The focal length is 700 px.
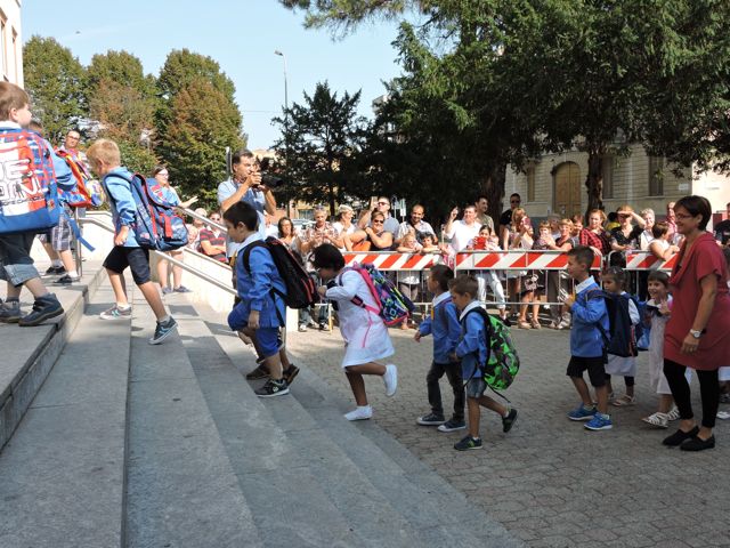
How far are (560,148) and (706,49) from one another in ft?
24.1

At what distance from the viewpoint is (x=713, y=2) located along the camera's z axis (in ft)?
51.8

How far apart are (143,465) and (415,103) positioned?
775 inches

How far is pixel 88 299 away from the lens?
7.53m

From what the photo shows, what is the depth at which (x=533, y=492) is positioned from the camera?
4383 mm

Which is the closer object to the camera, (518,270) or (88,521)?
(88,521)

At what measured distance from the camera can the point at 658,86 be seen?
16.4 meters

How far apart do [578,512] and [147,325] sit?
14.9 ft

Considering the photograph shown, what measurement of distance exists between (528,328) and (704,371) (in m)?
6.01

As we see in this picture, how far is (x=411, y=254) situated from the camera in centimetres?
1124

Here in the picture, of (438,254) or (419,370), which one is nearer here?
(419,370)

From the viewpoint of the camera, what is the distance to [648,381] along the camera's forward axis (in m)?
7.39

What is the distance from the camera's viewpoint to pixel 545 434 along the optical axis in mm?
5582

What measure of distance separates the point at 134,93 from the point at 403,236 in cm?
4240

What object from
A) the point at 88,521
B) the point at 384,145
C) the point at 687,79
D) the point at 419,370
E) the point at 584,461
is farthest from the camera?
the point at 384,145

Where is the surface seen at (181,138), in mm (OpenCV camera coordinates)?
(-12727, -9397, 48344)

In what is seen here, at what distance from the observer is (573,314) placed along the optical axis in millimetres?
5879

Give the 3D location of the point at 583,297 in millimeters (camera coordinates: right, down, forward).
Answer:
(1848, 198, 5883)

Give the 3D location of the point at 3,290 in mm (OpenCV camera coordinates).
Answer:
(-3291, 151, 6340)

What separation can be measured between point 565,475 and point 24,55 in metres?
53.5

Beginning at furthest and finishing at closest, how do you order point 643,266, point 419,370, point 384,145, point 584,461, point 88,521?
point 384,145, point 643,266, point 419,370, point 584,461, point 88,521

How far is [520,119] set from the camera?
1922 centimetres
